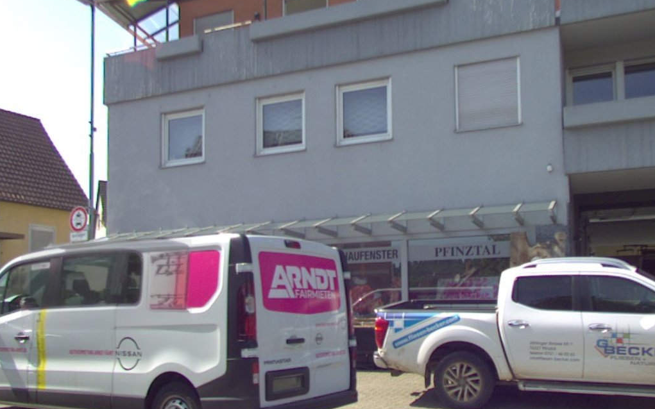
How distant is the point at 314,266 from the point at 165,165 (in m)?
10.7

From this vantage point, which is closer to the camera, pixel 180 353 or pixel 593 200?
pixel 180 353

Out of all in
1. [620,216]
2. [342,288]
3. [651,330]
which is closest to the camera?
[342,288]

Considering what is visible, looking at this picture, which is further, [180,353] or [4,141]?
[4,141]

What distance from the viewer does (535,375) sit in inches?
297

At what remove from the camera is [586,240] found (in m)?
11.9

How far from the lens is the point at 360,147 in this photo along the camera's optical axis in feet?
42.6

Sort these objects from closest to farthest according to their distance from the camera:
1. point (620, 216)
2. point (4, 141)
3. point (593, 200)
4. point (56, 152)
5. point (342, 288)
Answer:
point (342, 288) < point (593, 200) < point (620, 216) < point (4, 141) < point (56, 152)

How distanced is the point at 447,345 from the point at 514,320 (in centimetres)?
200

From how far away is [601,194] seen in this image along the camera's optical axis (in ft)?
42.8

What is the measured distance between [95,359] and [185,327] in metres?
1.25

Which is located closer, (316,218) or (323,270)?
(323,270)

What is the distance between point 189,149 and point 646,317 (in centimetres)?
1081

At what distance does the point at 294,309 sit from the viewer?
16.2 feet

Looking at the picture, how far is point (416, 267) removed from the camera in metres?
5.73

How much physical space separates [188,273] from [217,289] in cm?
39

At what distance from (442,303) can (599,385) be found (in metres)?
2.64

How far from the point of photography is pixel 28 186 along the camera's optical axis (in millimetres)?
26345

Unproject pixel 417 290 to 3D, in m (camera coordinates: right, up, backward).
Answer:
(0.80, -0.75, -5.62)

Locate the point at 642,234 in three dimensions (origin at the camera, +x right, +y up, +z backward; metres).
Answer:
(9.61, -0.91, -19.52)

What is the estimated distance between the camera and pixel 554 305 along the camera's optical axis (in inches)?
301

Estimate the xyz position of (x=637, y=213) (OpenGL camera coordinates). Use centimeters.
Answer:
(681, -21, -1411)

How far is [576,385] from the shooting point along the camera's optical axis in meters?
7.36
